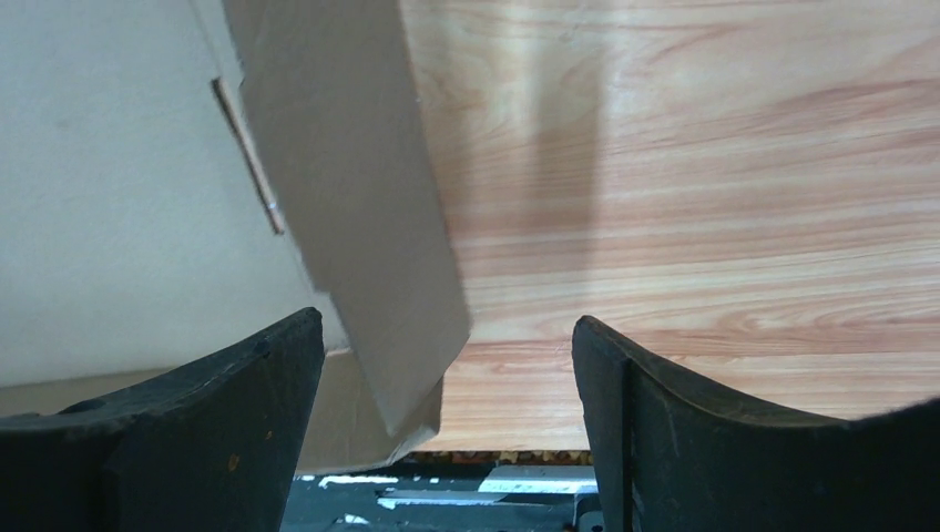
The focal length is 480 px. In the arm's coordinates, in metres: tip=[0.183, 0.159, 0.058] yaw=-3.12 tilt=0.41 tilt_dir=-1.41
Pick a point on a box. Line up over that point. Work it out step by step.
Box: pixel (220, 193)
Where the gripper would land: (458, 255)
Offset right in the image ≈ -0.093 m
Offset up in the image ≈ 0.026 m
Image right, in the arm's axes = (cos(yaw), sin(yaw)) = (cos(-3.12), sin(-3.12)) = (-1.000, -0.022)
Image up, in the arm's axes = (-sin(yaw), cos(yaw)) = (0.022, -1.000)
Move = offset right × image right + offset up × image up = -0.093 × (-1.000, -0.022) + 0.026 × (0.022, -1.000) = (0.094, -0.024) m
Target = tip + move = (0.183, 0.159) + (0.094, -0.024) = (0.277, 0.135) m
Distance to move = √(0.094² + (-0.024)²) = 0.097 m
Lined up to begin with (within 0.02 m)? 0.097 ≥ 0.02, so no
